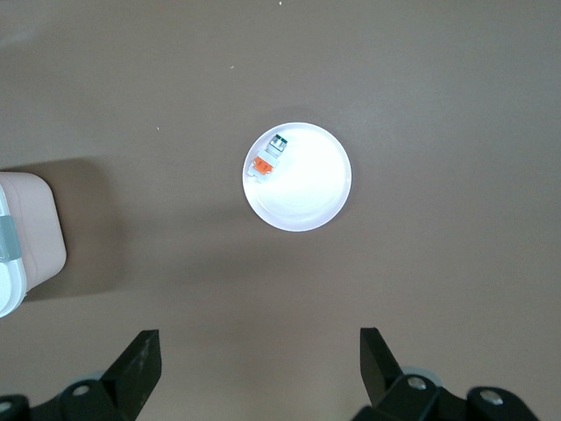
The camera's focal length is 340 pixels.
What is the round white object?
It looks like a small plate or lid.
please estimate depth for the white plate at (311, 188)
It's 58.7 cm away.
Estimate the real-world distance between the white plate at (311, 188) and the spot at (37, 217).
Just about 45.7 cm.
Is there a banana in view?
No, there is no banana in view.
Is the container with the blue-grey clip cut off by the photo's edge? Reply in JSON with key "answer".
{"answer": "yes"}
Please tell me whether the spot at (234, 351) or the spot at (260, 55) is farther from the camera.
The spot at (234, 351), by depth.
